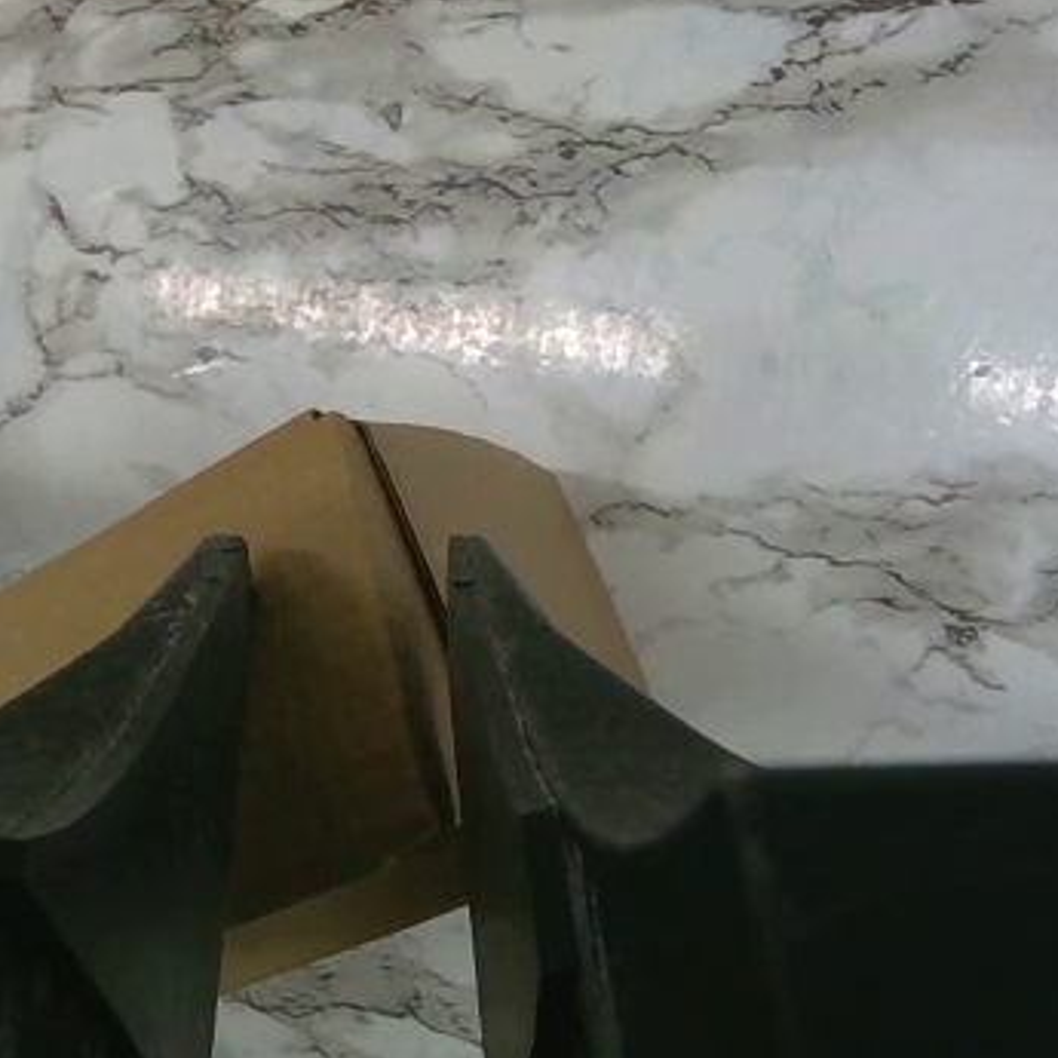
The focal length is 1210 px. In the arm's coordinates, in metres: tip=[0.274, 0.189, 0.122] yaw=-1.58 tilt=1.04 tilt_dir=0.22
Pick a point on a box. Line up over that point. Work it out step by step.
Box: at (345, 507)
Going straight down, the gripper lands at: (348, 567)
Offset right in the image ≈ -0.001 m
Offset up in the image ≈ 0.008 m
Image right, in the arm's axes = (cos(yaw), sin(yaw)) = (cos(-1.58), sin(-1.58)) = (-0.009, -1.000)
Image up, in the arm's axes = (-sin(yaw), cos(yaw)) = (1.000, -0.009)
Move = offset right · image right + offset up · image up = -0.001 · (-0.009, -1.000) + 0.008 · (1.000, -0.009) = (0.008, 0.001) m
New position = tip + move = (0.274, 0.189) + (0.008, 0.001) = (0.282, 0.190) m
Length of the move = √(0.008² + 0.001²) = 0.008 m
Lined up before moving (within 0.02 m)? 0.008 < 0.02, so yes
